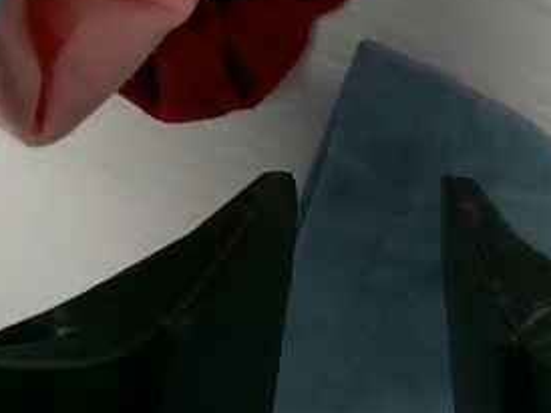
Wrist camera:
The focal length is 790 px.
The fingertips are 19 mm off the work surface.
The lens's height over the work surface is 158 mm.
